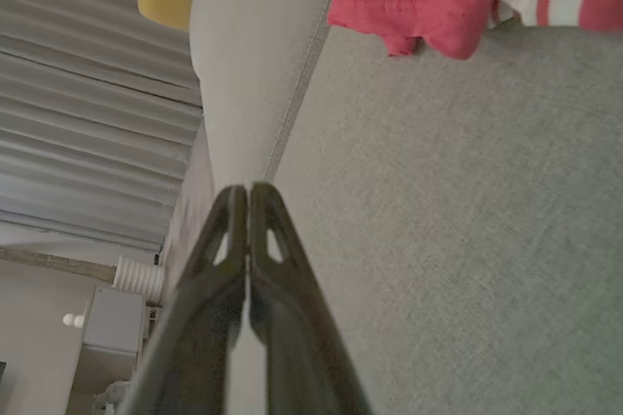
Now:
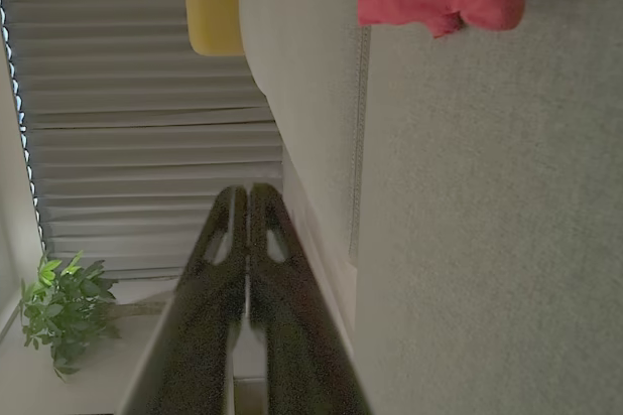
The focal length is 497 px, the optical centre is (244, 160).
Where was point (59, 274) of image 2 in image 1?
out of view
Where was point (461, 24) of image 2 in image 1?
[417, 48]
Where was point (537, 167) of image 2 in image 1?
[445, 184]
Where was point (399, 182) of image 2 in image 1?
[315, 178]
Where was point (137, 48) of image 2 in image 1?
out of view
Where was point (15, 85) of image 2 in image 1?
out of view
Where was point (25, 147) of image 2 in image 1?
out of view
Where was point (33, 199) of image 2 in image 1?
out of view
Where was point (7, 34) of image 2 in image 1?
out of view
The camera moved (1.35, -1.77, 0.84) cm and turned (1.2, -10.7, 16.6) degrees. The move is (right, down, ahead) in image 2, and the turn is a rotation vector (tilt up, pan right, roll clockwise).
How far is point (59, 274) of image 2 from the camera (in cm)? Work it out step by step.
In image 1: out of view, so can't triangulate
Depth by eye ≈ 349.8 cm
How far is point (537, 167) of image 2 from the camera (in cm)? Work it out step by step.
In image 1: (445, 184)
Lens distortion: small
Corrected for the turn = (445, 184) rotated by (-1.2, 10.7, -16.6) degrees = (562, 119)
Shift in y = 119 - 167 = -48 px
Pixels from centre = 119 - 160 = -41 px
Depth = (focal length × move down - pixels from centre × move ahead) / shift = (497 × (-1.77) - (-41) × 0.84) / (-48) = (-879.69 - (-34.44)) / (-48) = -845.25 / (-48) = 17.6 cm
